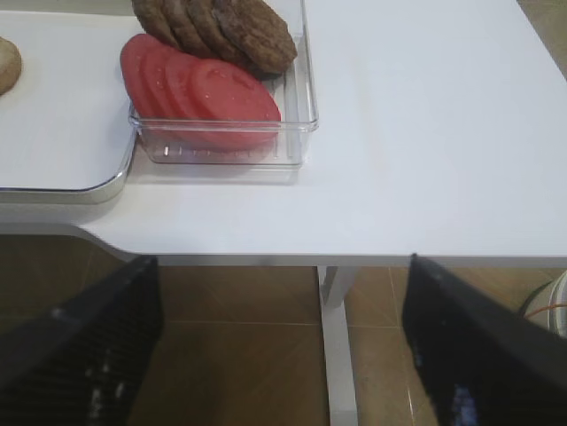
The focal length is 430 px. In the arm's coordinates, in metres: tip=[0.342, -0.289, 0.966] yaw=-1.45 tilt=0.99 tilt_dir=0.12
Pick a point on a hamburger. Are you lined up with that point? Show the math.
Hamburger: pixel (6, 63)
Going straight down, the gripper lands at: (281, 397)
Error right in the picture ≈ -0.231 m
Error up in the picture ≈ 0.250 m
Picture right, in the arm's axes = (cos(yaw), sin(yaw)) = (cos(-1.45), sin(-1.45)) = (0.121, -0.993)
Picture up, in the arm's axes = (-sin(yaw), cos(yaw)) = (0.993, 0.121)
Move = error right × picture right + error up × picture up = -0.231 × (0.121, -0.993) + 0.250 × (0.993, 0.121) = (0.220, 0.260) m
Goal = tip + move = (0.342, -0.289) + (0.220, 0.260) = (0.562, -0.029) m
Length of the move = √(0.220² + 0.260²) = 0.341 m
Lined up (within 0.02 m)? 0.341 ≥ 0.02, so no
